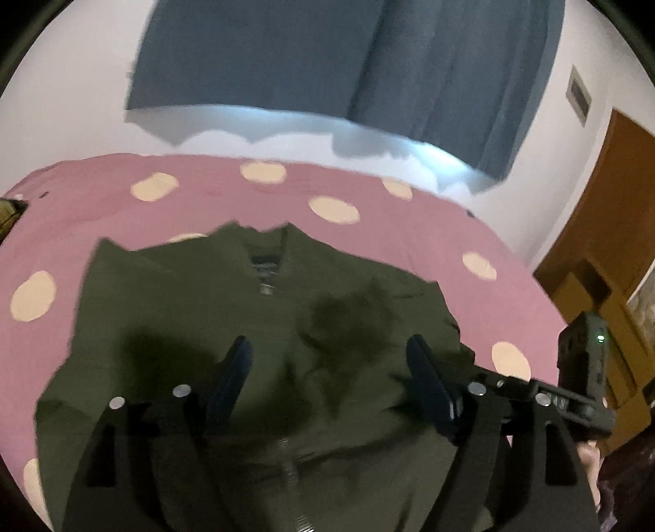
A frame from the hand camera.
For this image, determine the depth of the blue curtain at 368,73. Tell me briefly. The blue curtain at 368,73 sits 54.9 centimeters from the camera.
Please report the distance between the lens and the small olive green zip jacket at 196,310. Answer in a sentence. Relative to the camera, the small olive green zip jacket at 196,310 sits at a depth of 24.6 centimeters.
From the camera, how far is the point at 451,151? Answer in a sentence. The distance from the camera to the point at 451,151 is 76.5 centimeters.
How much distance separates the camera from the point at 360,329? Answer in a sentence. The point at 360,329 has a depth from the camera of 29.5 centimeters.
